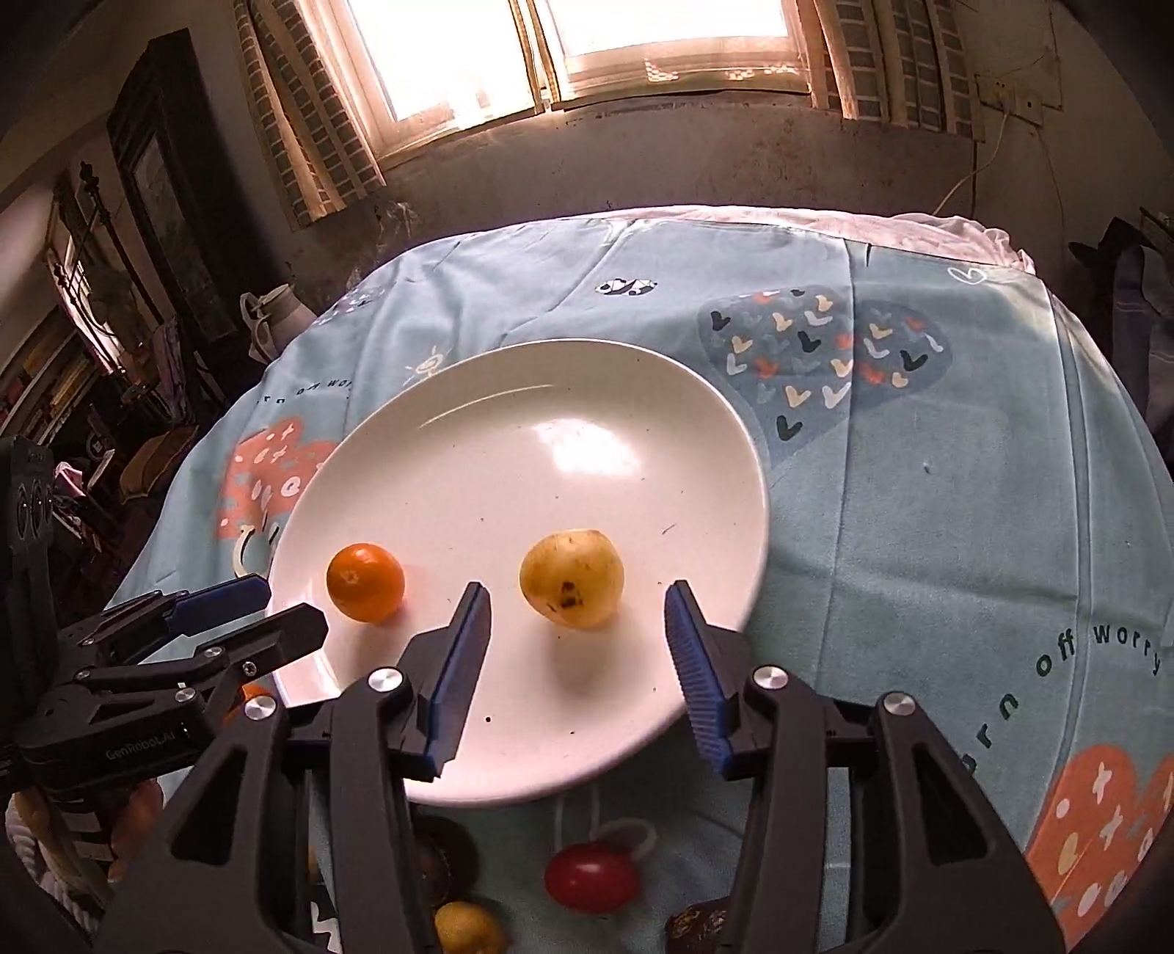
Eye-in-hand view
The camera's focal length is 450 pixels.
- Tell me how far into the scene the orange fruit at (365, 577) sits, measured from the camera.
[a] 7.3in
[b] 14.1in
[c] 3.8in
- a
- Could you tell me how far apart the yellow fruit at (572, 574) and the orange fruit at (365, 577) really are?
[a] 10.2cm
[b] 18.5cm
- a
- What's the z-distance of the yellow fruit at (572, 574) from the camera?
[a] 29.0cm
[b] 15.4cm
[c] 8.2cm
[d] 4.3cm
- b
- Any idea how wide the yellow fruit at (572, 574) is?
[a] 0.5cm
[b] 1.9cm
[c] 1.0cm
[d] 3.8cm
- d
